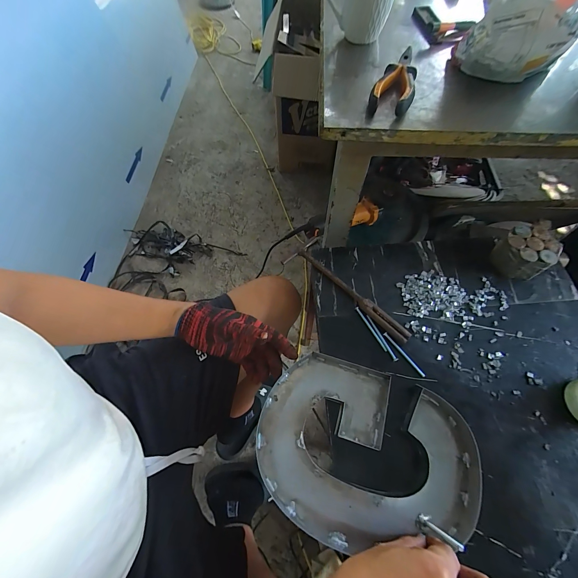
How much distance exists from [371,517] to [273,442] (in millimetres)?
137

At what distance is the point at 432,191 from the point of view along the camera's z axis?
106.0 cm

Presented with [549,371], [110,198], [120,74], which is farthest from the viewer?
[120,74]

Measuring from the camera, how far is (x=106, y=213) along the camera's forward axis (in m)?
1.177

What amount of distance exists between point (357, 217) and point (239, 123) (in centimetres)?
118.8

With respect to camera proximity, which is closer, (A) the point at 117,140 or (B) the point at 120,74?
(A) the point at 117,140

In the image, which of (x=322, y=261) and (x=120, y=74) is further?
(x=120, y=74)

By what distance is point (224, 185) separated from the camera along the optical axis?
52.68 inches

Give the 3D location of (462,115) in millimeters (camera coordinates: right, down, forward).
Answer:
(251, -251, 398)

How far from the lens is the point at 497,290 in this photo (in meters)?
0.433

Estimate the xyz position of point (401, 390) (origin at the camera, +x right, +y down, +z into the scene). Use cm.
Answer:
(15.4, 13.9, 37.7)

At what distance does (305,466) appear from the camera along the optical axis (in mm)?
339

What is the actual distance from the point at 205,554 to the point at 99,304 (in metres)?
0.381

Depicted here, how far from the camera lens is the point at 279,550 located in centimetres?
75.1

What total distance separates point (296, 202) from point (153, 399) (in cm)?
107.0

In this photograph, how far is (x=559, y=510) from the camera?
12.39 inches

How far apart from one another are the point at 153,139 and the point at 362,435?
58.58 inches

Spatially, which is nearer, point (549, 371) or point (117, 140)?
point (549, 371)

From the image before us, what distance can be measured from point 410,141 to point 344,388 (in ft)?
1.128

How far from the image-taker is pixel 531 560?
11.69 inches

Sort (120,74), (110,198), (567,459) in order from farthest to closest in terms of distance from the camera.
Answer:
(120,74)
(110,198)
(567,459)

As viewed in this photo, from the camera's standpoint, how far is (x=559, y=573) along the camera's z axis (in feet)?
0.957

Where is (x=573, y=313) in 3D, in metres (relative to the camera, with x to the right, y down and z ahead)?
(0.434, 0.037, 0.419)
